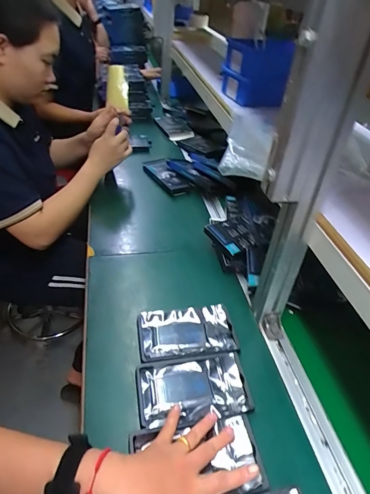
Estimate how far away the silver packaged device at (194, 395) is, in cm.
49.3
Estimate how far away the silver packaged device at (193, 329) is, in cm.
57.2
